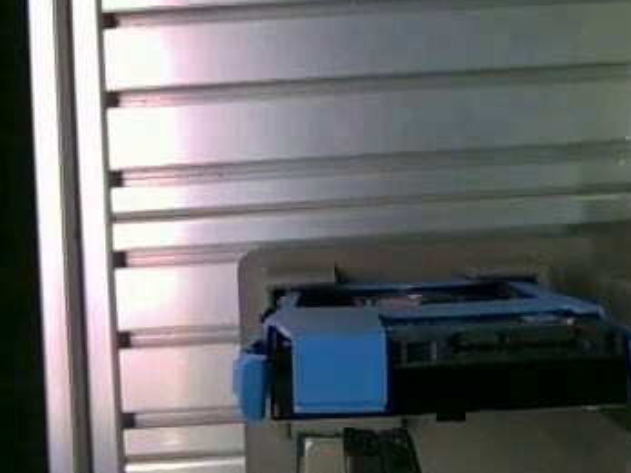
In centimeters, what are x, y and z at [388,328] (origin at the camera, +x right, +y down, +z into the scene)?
(2.2, 2.7, 21.8)

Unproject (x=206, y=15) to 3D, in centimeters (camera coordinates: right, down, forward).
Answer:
(-5.5, -11.1, 35.4)

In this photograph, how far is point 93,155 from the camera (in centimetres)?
35.7

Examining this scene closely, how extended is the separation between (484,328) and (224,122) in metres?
0.192

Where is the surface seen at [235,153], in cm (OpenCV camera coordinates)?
(-3.9, -4.1, 35.7)

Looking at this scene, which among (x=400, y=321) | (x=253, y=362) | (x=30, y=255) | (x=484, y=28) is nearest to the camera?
(x=253, y=362)

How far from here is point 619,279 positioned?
0.340 metres

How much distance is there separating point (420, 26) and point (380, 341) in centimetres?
20.4

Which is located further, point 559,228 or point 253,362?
point 559,228

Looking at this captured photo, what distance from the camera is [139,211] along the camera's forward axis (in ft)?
1.180

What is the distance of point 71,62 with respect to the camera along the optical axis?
1.190 ft

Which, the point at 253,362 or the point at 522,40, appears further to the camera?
the point at 522,40

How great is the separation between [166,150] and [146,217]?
3.5cm

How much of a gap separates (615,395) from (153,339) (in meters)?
0.229

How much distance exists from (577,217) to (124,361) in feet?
0.772

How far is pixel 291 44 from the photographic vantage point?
0.353 m

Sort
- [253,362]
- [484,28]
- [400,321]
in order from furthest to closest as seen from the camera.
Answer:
[484,28] > [400,321] > [253,362]

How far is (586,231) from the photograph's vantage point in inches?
13.98

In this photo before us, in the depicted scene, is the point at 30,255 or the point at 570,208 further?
the point at 30,255

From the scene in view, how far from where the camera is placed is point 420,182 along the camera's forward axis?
1.167ft

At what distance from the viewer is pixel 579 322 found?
0.212 metres

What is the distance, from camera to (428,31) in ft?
1.152

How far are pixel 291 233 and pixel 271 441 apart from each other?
99mm
